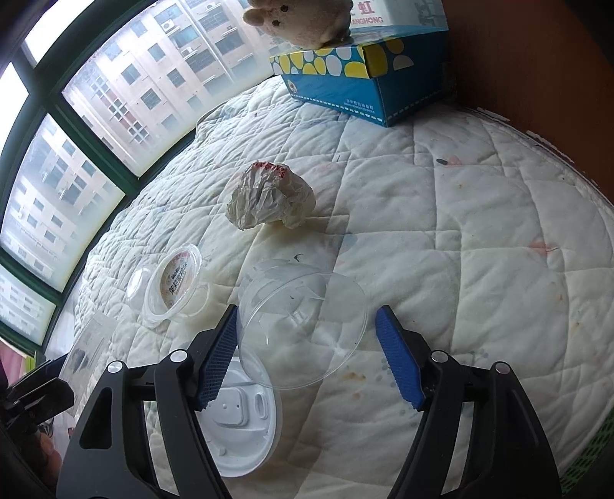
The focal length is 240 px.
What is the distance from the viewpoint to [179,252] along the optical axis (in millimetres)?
185

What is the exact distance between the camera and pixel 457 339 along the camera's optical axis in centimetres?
9.7

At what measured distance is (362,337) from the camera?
0.120 m

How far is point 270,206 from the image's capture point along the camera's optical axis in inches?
5.81

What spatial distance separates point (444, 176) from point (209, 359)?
18.3 centimetres

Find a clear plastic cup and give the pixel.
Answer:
(307,346)

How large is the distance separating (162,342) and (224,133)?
0.375 metres

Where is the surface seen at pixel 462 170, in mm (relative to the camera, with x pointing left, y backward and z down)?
(-117, -146, -59)

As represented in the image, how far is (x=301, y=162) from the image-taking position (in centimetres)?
22.9

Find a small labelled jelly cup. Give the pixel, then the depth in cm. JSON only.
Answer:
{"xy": [179, 284], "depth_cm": 17.8}

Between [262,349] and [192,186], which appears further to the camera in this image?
[192,186]

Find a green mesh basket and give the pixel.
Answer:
(591, 461)

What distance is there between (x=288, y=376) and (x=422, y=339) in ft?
0.265

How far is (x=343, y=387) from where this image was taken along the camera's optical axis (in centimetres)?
11.0

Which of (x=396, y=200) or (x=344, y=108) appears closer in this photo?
(x=396, y=200)

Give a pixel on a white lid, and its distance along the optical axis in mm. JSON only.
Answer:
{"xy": [242, 422], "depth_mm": 116}

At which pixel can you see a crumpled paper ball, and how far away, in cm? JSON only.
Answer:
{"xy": [271, 202], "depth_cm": 14.8}

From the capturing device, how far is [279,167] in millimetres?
158

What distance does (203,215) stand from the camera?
0.852ft

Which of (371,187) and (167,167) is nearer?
(371,187)

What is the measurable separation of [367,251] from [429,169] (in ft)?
0.282

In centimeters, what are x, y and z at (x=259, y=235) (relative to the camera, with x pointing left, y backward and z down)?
(4.1, -19.7, -1.1)
